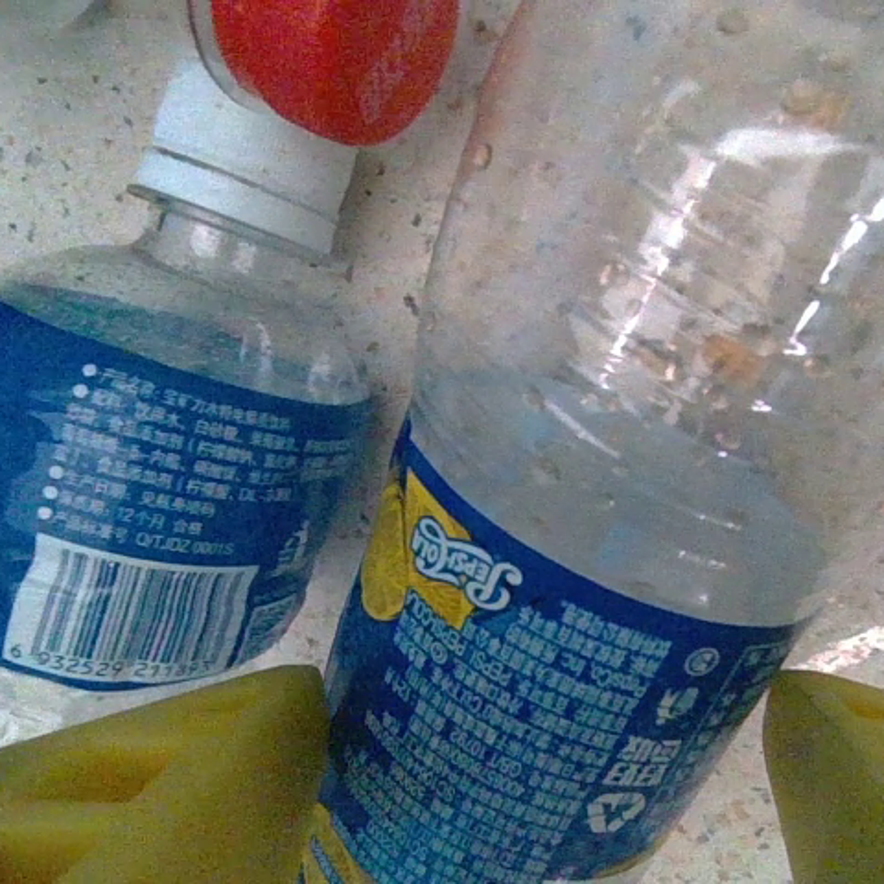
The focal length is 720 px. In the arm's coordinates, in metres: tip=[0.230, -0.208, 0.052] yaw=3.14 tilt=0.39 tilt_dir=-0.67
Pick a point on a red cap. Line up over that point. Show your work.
Red cap: pixel (334, 56)
Spot straight below the gripper: (545, 704)
Error right in the picture ≈ -0.026 m
Error up in the picture ≈ 0.080 m
Picture right, in the arm's axes = (cos(yaw), sin(yaw)) = (cos(3.14), sin(3.14)) = (-1.000, 0.002)
Picture up, in the arm's axes = (-sin(yaw), cos(yaw)) = (-0.002, -1.000)
Move = error right × picture right + error up × picture up = -0.026 × (-1.000, 0.002) + 0.080 × (-0.002, -1.000) = (0.026, -0.080) m
New position = tip + move = (0.230, -0.208) + (0.026, -0.080) = (0.256, -0.288) m
Distance to move = √(0.026² + (-0.080)²) = 0.084 m
Lined up before the move (within 0.02 m)? 0.084 ≥ 0.02, so no
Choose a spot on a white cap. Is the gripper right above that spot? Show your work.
White cap: pixel (245, 162)
Spot straight below the gripper: (545, 704)
Error right in the picture ≈ -0.050 m
Error up in the picture ≈ 0.070 m
Picture right, in the arm's axes = (cos(yaw), sin(yaw)) = (cos(3.14), sin(3.14)) = (-1.000, 0.002)
Picture up, in the arm's axes = (-sin(yaw), cos(yaw)) = (-0.002, -1.000)
Move = error right × picture right + error up × picture up = -0.050 × (-1.000, 0.002) + 0.070 × (-0.002, -1.000) = (0.050, -0.070) m
New position = tip + move = (0.230, -0.208) + (0.050, -0.070) = (0.280, -0.278) m
Distance to move = √(0.050² + (-0.070)²) = 0.086 m
Lined up (within 0.02 m)? 0.086 ≥ 0.02, so no
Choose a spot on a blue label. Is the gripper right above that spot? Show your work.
Blue label: pixel (518, 691)
Spot straight below the gripper: (545, 704)
Error right in the picture ≈ 0.002 m
Error up in the picture ≈ 0.011 m
Picture right, in the arm's axes = (cos(yaw), sin(yaw)) = (cos(3.14), sin(3.14)) = (-1.000, 0.002)
Picture up, in the arm's axes = (-sin(yaw), cos(yaw)) = (-0.002, -1.000)
Move = error right × picture right + error up × picture up = 0.002 × (-1.000, 0.002) + 0.011 × (-0.002, -1.000) = (-0.002, -0.011) m
New position = tip + move = (0.230, -0.208) + (-0.002, -0.011) = (0.228, -0.219) m
Distance to move = √((-0.002)² + (-0.011)²) = 0.011 m
Lined up (within 0.02 m)? 0.011 < 0.02, so yes
